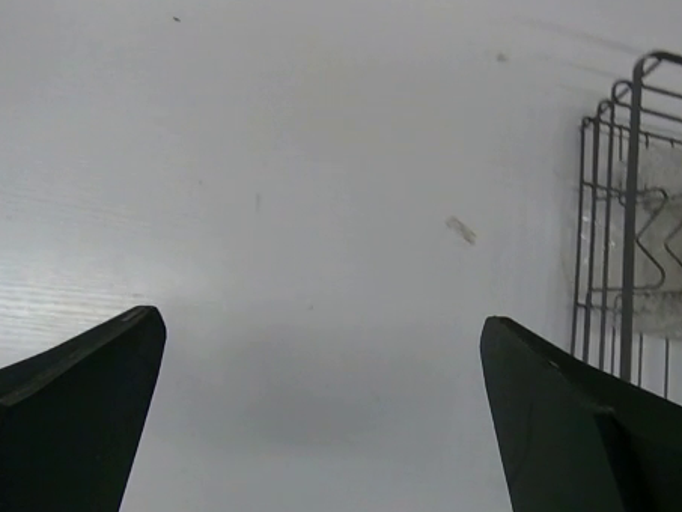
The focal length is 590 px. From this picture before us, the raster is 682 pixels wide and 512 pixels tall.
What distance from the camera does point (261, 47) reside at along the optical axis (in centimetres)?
47.3

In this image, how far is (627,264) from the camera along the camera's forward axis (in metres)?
0.437

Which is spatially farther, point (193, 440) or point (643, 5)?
point (643, 5)

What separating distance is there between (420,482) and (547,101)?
355 mm

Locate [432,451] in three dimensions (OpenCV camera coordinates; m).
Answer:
(0.074, 0.156, 0.473)

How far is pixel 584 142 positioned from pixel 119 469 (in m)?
0.529

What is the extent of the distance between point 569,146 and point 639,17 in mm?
169

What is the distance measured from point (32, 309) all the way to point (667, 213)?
0.491 meters

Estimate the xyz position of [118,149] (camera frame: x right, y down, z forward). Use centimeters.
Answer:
(-16.3, -7.8, 43.3)

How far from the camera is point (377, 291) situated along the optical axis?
47.6 cm

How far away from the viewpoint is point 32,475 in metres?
0.090

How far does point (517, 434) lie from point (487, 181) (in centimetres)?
42.0

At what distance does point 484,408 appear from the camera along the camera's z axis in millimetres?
490

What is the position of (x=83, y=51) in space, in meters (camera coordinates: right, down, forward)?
(-0.190, -0.151, 0.434)

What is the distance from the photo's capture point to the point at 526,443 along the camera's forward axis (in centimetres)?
11.4

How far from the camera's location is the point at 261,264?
1.485 ft

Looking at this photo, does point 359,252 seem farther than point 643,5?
No

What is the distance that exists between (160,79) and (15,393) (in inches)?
15.77

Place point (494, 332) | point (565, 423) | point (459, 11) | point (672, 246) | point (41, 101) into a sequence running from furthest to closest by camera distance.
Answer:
point (459, 11) → point (672, 246) → point (41, 101) → point (494, 332) → point (565, 423)

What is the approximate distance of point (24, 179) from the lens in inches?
16.25

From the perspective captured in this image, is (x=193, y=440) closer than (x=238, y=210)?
Yes

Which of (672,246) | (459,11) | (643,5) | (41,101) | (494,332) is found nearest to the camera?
(494,332)

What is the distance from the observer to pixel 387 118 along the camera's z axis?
1.631 ft
